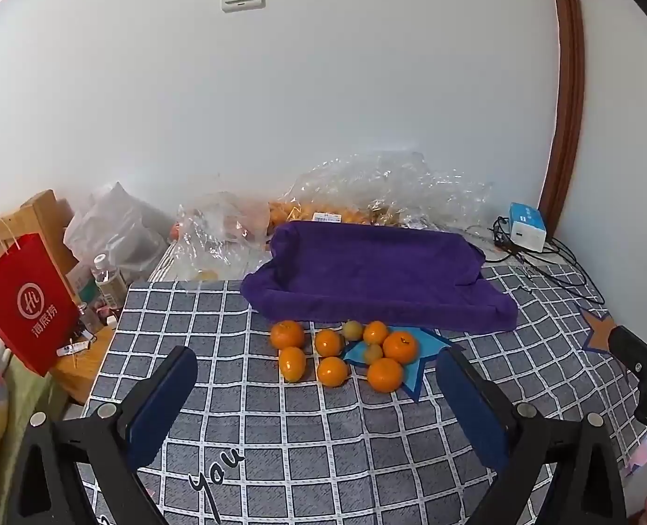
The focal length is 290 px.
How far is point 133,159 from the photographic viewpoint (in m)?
0.564

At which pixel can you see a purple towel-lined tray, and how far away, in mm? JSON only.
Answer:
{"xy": [378, 270], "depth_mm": 468}

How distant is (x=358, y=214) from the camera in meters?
0.573

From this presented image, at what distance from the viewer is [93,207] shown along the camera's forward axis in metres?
0.437

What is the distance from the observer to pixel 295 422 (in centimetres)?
26.0

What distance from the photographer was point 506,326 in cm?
35.5

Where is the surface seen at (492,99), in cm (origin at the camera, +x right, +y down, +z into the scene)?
(39.7, -38.4, 50.9)

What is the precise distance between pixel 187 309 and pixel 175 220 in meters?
0.378

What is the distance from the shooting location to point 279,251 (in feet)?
1.481

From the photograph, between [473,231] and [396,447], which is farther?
[473,231]

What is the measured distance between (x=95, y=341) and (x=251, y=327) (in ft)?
1.582

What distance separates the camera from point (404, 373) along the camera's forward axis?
0.292m

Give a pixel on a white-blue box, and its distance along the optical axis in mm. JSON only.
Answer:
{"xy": [528, 225], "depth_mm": 518}

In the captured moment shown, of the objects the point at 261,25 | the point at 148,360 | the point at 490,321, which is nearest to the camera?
the point at 148,360

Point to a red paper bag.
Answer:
(25, 302)

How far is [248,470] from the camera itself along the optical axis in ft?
0.699

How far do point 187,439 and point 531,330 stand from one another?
48.0 cm

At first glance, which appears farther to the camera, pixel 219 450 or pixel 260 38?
pixel 260 38

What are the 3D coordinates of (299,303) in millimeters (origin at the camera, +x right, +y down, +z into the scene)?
(-31, 52, 366)

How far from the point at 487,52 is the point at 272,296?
0.691 m
